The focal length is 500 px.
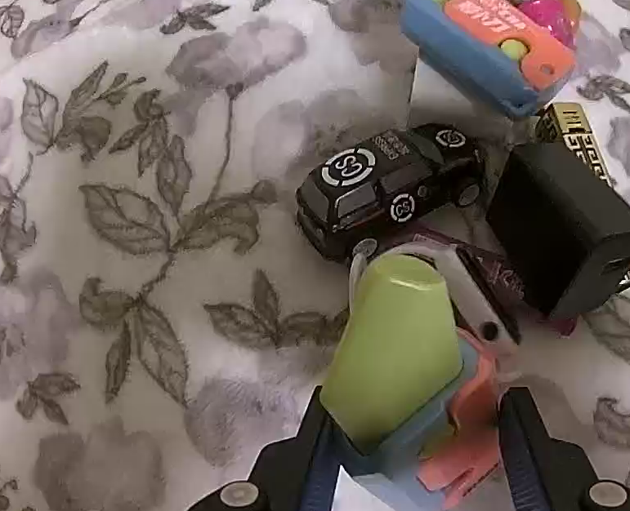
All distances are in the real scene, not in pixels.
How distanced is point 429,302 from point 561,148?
0.363ft

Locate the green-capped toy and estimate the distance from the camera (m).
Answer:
[395,356], 0.090 m

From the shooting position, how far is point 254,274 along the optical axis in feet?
0.635

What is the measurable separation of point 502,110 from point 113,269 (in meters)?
0.166

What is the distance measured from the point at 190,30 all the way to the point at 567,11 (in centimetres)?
18.4

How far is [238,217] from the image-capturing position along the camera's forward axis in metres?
0.202

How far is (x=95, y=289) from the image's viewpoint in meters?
0.200

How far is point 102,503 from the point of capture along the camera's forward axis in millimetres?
172

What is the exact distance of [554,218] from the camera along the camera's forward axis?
0.465 feet

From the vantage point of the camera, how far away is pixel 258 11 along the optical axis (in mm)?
237

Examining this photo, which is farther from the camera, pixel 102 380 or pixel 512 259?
pixel 102 380

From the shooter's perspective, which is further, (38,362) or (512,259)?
(38,362)

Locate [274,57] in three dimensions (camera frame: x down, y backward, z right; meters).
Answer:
(-0.093, -0.226, -0.022)

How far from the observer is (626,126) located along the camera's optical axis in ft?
0.641

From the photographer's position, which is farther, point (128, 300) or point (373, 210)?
point (128, 300)

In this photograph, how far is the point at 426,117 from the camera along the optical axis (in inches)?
7.42

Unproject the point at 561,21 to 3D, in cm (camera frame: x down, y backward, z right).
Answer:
(-10.3, -18.0, 10.1)

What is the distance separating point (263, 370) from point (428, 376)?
0.099m
